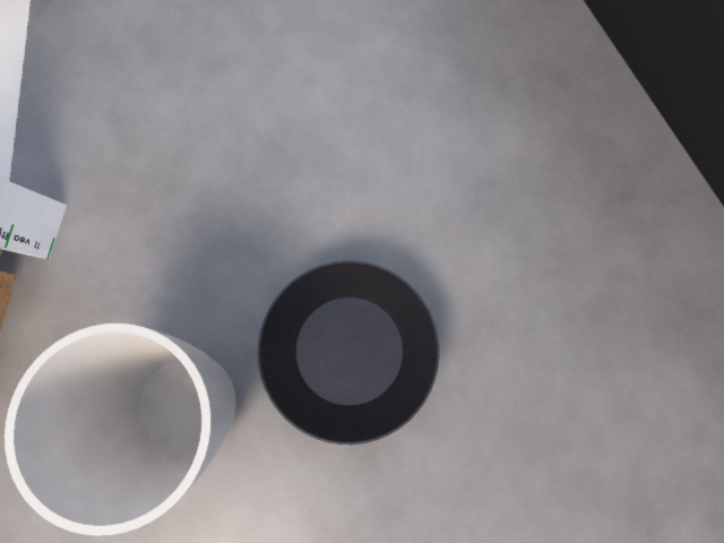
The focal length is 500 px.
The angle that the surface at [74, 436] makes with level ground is 83 deg.
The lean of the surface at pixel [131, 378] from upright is 10 deg.
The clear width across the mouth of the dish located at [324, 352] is 11.2 cm.
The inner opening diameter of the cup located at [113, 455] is 8.7 cm.
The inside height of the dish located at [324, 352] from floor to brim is 2.7 cm.
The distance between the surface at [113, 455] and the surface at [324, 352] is 14.0 cm.
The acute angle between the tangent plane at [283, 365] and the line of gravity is 41 deg.
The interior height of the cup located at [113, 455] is 10.5 cm.
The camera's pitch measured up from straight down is 9 deg.
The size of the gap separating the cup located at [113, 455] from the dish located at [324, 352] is 1.9 cm.
